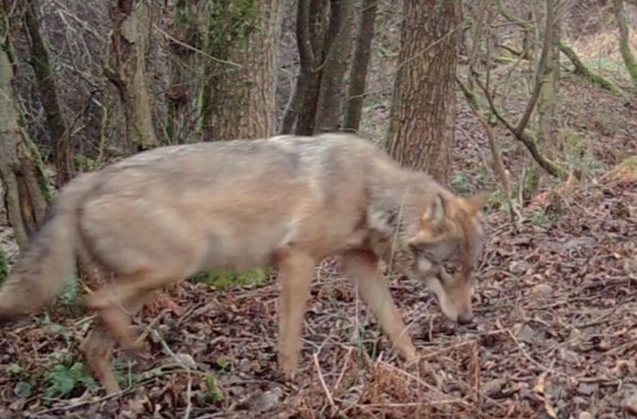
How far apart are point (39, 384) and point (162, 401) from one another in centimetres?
113

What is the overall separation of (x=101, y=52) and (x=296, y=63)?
417 inches

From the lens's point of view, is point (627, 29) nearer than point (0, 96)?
No

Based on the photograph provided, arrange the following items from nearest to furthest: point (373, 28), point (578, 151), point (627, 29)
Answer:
point (373, 28) → point (578, 151) → point (627, 29)

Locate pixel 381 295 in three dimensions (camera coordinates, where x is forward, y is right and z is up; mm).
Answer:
(6988, 452, -617)

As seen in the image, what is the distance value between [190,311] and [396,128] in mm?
4595

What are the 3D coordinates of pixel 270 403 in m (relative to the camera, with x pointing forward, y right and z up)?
(5.93, -0.29, -1.18)

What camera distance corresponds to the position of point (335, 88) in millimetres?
12883

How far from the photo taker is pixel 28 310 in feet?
20.2

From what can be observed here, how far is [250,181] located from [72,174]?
7.53 feet

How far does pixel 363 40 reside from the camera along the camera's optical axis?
1395cm

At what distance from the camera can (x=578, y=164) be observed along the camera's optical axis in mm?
14039

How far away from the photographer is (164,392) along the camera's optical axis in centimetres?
600

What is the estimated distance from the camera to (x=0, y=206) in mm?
13641

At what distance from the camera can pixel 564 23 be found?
25.5 meters

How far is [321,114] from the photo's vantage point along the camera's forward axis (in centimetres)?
1284

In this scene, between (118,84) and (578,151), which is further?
(578,151)

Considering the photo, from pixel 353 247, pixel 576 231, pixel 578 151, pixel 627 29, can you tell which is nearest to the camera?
pixel 353 247

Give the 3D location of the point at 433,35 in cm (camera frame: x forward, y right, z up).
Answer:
(1139, 135, 204)

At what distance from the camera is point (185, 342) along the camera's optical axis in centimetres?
724

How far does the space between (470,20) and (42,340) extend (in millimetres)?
8822

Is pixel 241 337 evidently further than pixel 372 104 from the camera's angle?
No

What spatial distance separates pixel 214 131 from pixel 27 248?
375 cm
